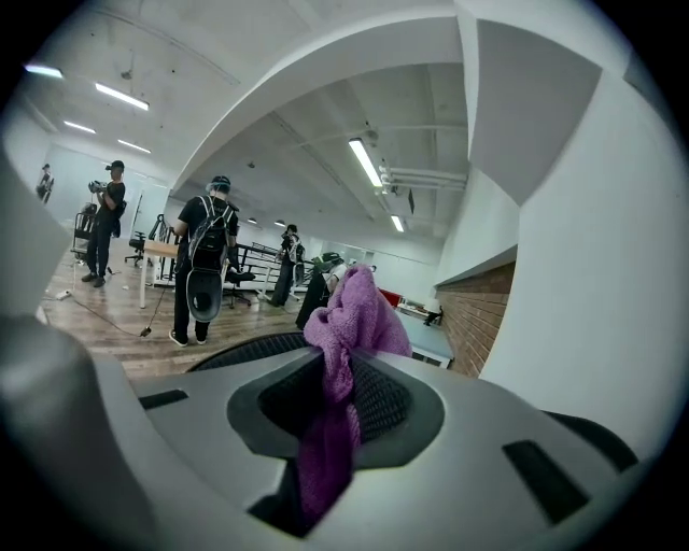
1. If you stretched a string from the cloth at 355,313 straight to pixel 292,142, how long would it be?
The direct distance between the cloth at 355,313 and pixel 292,142 works out to 3.685 meters.
2. If you stretched a string from pixel 354,123 straight to pixel 289,324, how long would it be?
The direct distance between pixel 354,123 and pixel 289,324 works out to 3.472 meters.
3. If you stretched a string from pixel 325,146 straight to pixel 326,422, how long would it be?
The direct distance between pixel 325,146 and pixel 326,422 works out to 3.549 meters.
4. If you stretched a string from pixel 335,409 straight to pixel 376,373, how long would it be?
The direct distance between pixel 335,409 and pixel 376,373 works out to 0.051 meters.
